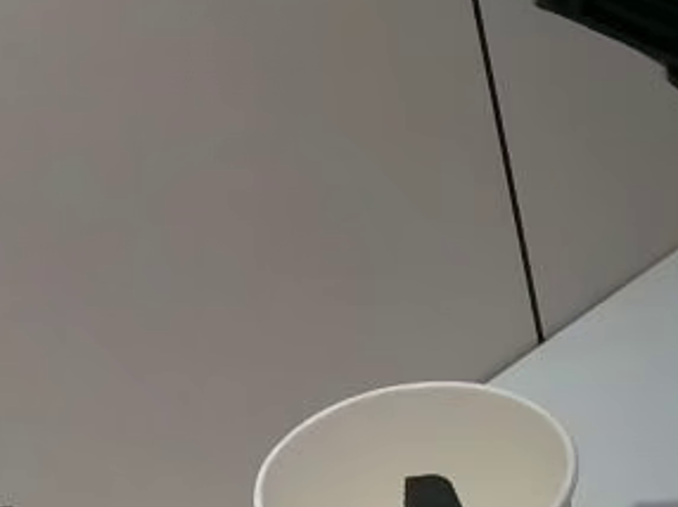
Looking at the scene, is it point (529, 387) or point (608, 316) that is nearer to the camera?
point (529, 387)

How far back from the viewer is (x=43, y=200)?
34.4cm

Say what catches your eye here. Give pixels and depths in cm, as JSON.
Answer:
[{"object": "cup", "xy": [361, 489], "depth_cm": 31.0}]

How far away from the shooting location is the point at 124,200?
36.7 cm

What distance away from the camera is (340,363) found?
1.489ft

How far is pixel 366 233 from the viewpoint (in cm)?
45.3

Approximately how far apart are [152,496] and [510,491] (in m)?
0.171

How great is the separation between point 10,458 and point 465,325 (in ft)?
0.822

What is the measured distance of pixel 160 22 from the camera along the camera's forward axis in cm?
36.5

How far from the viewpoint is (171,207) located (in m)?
0.381

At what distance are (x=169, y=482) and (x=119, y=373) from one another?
0.187 ft

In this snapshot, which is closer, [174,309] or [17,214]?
[17,214]

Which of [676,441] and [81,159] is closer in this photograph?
[81,159]

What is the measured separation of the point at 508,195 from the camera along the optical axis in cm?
51.4

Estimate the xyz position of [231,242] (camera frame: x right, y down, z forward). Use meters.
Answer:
(-0.047, -0.005, 0.404)

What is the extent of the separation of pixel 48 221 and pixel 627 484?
0.270 meters

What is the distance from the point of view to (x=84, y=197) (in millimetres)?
355

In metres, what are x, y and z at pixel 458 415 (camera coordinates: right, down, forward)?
(0.036, 0.050, 0.303)
